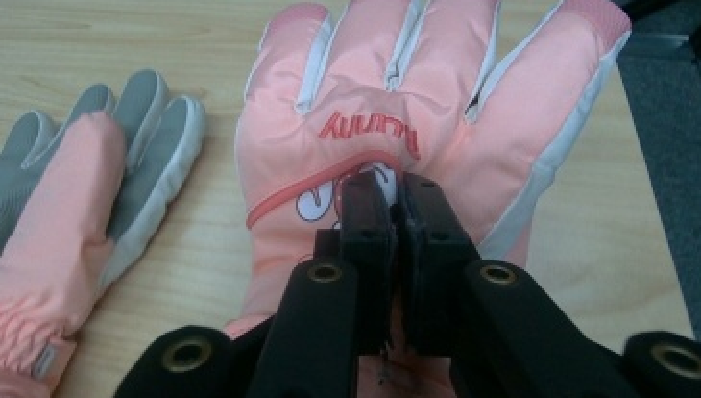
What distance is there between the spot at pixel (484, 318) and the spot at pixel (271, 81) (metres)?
Estimated: 0.102 metres.
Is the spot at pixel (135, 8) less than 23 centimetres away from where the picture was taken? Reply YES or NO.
NO.
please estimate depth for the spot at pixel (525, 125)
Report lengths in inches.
Roughly 4.5 inches.
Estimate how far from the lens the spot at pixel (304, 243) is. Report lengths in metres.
Maybe 0.123 metres.
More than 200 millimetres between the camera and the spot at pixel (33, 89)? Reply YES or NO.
YES.
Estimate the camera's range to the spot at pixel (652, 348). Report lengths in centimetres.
5.8 centimetres, roughly.
